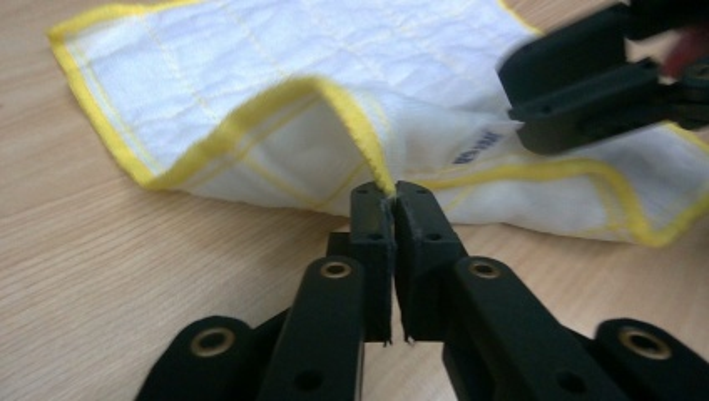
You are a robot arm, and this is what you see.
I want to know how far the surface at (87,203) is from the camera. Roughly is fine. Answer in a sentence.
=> The z-distance from the camera to the surface at (87,203) is 15 cm.
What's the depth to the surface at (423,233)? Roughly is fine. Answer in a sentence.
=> The depth of the surface at (423,233) is 8 cm.
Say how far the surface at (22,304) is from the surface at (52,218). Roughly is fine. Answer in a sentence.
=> The real-world distance between the surface at (22,304) and the surface at (52,218) is approximately 3 cm.
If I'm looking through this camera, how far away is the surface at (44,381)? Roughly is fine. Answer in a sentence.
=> From the look of it, the surface at (44,381) is 11 cm from the camera.
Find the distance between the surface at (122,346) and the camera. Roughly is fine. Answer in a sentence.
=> The surface at (122,346) has a depth from the camera of 12 cm.
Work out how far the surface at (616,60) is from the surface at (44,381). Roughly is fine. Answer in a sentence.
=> A string stretched from the surface at (616,60) to the surface at (44,381) would measure 21 cm.
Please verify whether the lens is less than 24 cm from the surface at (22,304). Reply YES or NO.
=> YES
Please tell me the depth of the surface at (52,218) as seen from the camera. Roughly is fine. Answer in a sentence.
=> The z-distance from the camera to the surface at (52,218) is 14 cm.
